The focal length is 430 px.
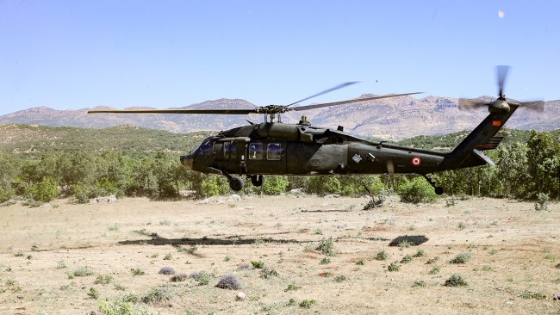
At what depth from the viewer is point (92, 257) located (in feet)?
55.8

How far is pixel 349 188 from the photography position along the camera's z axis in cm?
5303

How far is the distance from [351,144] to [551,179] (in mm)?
33416

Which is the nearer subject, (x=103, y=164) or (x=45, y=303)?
(x=45, y=303)

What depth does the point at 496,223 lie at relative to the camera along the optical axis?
2225 cm

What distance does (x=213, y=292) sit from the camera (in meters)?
12.0

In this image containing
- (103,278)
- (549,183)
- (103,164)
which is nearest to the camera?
(103,278)

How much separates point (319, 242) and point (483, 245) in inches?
265

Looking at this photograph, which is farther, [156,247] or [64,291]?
[156,247]

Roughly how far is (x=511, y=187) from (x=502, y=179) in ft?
9.86

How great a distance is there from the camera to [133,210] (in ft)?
122

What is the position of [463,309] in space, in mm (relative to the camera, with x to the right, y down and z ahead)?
(4324, 3592, 10250)

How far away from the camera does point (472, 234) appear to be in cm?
1948

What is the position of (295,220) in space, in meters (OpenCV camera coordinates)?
(1.04, 4.13, 28.28)

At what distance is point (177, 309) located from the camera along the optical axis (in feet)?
35.1

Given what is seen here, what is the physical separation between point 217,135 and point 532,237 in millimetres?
13671

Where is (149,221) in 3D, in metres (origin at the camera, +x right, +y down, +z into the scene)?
(-8.95, 4.40, 29.77)

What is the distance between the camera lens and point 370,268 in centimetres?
1485

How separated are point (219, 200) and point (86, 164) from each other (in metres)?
23.6

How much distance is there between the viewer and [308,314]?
1027 centimetres

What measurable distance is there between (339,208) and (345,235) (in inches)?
574

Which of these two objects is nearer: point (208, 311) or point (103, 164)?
point (208, 311)

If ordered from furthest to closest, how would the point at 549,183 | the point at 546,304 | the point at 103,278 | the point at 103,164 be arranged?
the point at 103,164
the point at 549,183
the point at 103,278
the point at 546,304
